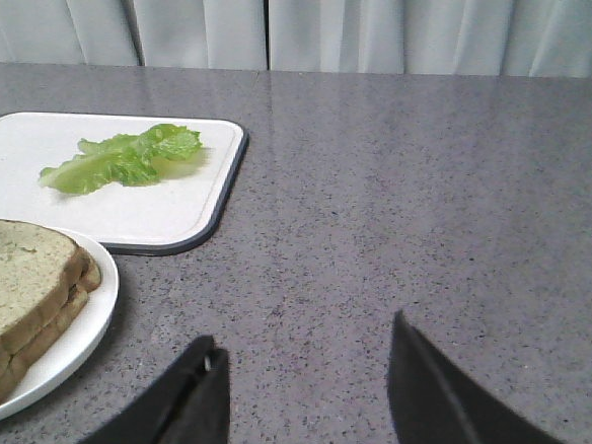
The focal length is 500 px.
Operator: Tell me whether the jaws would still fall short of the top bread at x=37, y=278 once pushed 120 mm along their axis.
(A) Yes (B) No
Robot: A
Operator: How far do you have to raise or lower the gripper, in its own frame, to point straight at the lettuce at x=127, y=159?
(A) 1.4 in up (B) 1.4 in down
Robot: B
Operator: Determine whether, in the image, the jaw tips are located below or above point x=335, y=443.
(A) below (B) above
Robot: B
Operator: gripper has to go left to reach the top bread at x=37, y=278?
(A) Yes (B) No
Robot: A
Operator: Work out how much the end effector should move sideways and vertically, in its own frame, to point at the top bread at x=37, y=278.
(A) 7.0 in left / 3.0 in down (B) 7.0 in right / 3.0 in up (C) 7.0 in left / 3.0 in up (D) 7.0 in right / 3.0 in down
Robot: A
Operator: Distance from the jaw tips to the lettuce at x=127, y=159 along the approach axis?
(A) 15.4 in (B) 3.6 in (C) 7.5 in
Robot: A
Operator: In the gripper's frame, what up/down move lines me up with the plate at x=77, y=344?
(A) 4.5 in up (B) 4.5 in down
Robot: B
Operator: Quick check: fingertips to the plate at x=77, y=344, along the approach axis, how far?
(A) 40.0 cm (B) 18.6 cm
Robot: B
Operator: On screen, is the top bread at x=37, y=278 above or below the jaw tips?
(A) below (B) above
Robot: B
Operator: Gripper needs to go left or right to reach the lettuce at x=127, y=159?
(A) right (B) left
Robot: B
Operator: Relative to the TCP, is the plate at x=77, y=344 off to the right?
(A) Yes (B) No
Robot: B
